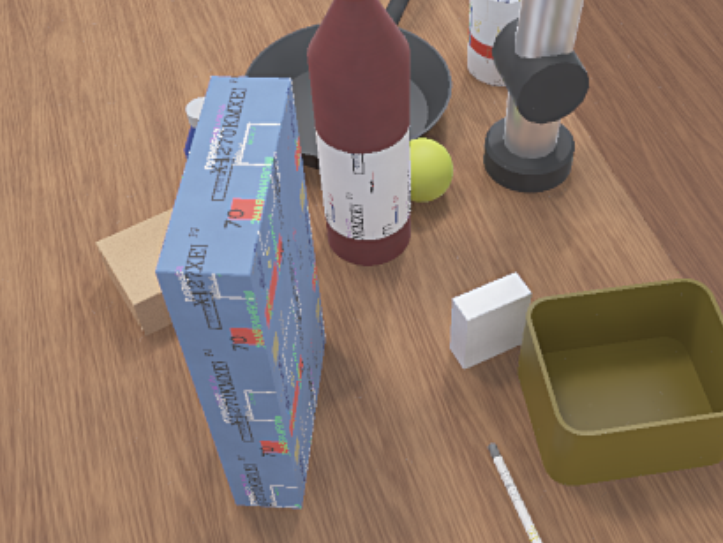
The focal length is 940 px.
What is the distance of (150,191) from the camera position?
1.05m

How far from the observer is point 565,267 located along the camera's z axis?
95.4 cm

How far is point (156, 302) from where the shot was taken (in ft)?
2.94

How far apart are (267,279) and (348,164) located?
27.8 centimetres

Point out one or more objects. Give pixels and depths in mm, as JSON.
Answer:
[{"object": "box", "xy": [249, 288], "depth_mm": 564}, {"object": "bottle", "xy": [362, 120], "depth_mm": 818}, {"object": "bin", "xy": [632, 381], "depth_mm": 858}, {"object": "pen", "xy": [524, 515], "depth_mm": 773}]

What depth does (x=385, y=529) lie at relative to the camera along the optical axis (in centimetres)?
77.9

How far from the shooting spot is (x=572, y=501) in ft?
2.58

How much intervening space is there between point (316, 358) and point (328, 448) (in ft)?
0.27

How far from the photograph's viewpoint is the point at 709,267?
2.06m

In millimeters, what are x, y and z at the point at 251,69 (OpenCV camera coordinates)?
(-128, -233, 1108)

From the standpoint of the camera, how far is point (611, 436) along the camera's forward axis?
735mm

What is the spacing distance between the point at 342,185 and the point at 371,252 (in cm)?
9.4

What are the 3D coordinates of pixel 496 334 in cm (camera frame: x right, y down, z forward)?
(12.4, 5.8, 85.8)

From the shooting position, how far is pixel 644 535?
2.508ft

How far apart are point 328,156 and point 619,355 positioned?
33.1 centimetres
